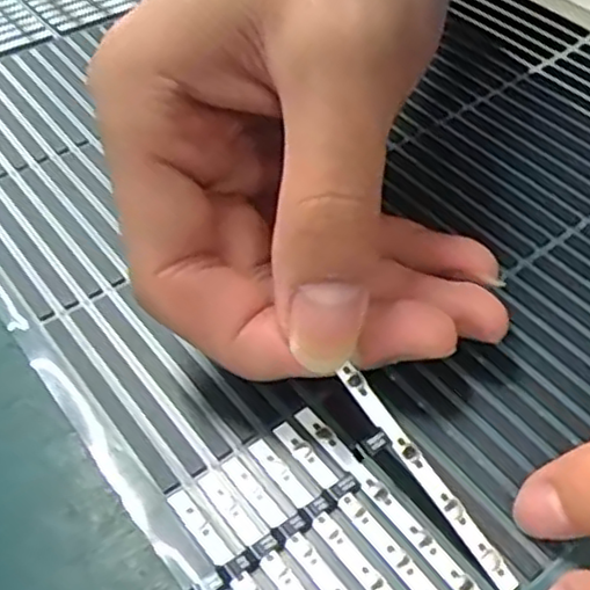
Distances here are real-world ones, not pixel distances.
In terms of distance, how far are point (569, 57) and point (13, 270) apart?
19.7 centimetres

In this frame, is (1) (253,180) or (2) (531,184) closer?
(1) (253,180)

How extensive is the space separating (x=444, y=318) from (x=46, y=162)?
143 mm

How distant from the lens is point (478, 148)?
23.0cm

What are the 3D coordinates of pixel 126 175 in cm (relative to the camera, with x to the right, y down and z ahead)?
(-3.4, -2.5, 16.5)

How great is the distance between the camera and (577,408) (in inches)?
6.61

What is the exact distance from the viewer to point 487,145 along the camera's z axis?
0.232 m

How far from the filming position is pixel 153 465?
0.170 meters

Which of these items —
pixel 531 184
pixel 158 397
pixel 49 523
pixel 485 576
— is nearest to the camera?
pixel 485 576

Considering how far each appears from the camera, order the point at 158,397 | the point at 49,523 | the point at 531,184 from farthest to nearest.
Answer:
the point at 531,184, the point at 158,397, the point at 49,523

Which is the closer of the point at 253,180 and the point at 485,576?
the point at 485,576

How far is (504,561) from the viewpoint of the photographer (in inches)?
5.63

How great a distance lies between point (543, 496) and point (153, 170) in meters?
0.104

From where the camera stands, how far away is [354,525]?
0.154 metres

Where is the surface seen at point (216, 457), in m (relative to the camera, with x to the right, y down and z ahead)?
(-0.017, 0.036, 0.169)

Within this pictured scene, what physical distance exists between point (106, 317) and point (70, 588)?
7.3cm

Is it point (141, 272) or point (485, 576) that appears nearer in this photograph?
point (485, 576)

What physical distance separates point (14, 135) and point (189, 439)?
0.135 meters

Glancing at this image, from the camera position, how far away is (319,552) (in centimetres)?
15.1

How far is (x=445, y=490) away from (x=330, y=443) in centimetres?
3.0

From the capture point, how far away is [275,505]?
15.9cm

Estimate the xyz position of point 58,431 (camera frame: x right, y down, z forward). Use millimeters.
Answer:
(-53, 31, 179)

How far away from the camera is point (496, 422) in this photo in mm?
169
